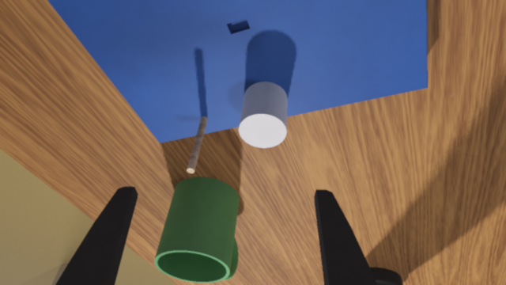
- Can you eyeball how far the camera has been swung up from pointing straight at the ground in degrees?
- 47 degrees.
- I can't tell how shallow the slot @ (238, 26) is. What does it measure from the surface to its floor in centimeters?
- 0.4 centimeters.
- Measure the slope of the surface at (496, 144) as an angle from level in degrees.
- 0 degrees.
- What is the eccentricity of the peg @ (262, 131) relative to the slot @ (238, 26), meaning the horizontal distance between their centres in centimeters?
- 5.7 centimeters.
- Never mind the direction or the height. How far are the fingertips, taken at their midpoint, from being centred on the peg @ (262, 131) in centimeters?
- 4.4 centimeters.
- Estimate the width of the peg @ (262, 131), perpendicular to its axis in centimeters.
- 3.0 centimeters.
